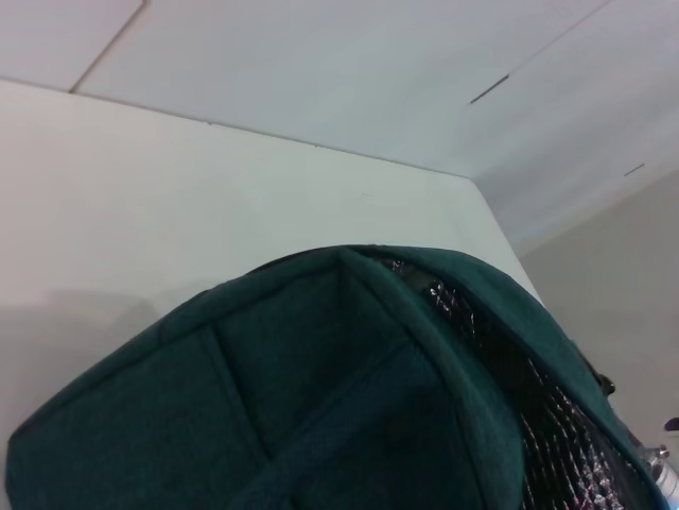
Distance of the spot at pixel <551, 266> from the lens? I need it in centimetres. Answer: About 156.3 centimeters.
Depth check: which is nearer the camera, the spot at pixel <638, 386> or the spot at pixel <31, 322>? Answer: The spot at pixel <31, 322>.
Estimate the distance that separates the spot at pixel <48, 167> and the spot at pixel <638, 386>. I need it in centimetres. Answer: About 146.3 centimeters.
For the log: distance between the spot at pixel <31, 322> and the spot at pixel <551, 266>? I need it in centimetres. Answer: About 142.9 centimeters.
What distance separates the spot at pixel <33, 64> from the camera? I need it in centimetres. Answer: About 34.8 centimeters.
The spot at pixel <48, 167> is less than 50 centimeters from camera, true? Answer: Yes.
